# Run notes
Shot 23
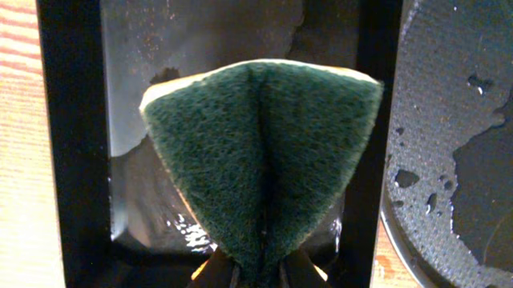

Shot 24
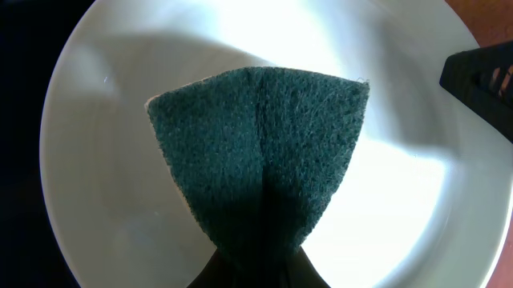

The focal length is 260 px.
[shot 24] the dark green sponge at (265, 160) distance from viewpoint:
71mm.
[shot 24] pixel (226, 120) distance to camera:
72mm.
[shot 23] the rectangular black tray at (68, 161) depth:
154mm.
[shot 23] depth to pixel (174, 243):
197mm.
